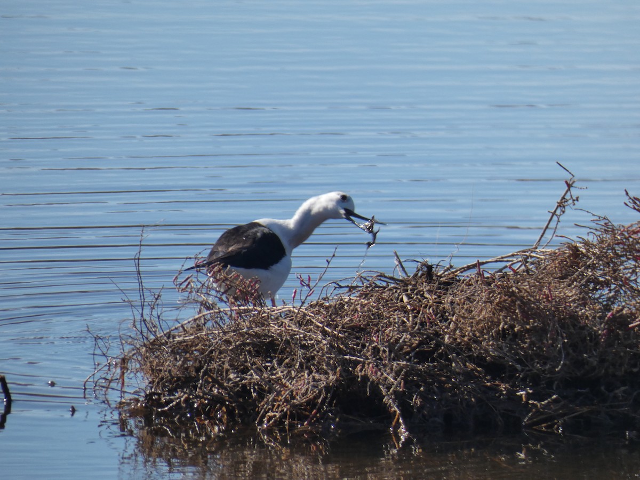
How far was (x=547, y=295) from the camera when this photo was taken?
14.1 m

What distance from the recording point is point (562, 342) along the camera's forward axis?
1387 centimetres

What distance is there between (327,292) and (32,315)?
4392mm

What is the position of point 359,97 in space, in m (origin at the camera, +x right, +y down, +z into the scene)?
(0.65, -2.36, 36.78)

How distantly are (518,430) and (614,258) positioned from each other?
1304 mm

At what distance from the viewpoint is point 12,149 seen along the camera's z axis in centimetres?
3086

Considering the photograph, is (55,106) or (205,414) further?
(55,106)

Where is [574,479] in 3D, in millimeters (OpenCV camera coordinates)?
(1493, 1409, 13023)

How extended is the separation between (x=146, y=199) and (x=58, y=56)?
16.7 metres

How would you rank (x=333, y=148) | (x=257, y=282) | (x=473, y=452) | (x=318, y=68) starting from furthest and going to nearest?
(x=318, y=68) > (x=333, y=148) > (x=257, y=282) > (x=473, y=452)

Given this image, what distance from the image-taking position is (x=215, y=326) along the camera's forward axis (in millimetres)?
15195

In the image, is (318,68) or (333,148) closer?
(333,148)

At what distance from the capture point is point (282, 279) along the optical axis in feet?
61.3

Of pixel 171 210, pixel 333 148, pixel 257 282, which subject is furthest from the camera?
pixel 333 148

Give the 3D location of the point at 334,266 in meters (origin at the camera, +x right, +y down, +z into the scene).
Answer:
(0.14, 0.27, 22.34)

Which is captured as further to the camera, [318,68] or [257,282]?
[318,68]

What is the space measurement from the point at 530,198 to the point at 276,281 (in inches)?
349

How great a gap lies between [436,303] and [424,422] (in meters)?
1.08

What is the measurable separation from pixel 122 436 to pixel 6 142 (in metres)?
17.8

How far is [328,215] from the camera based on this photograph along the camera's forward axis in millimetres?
20344

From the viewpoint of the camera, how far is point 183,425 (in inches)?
575

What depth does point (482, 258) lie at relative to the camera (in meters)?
22.9

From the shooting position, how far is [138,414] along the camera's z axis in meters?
15.0
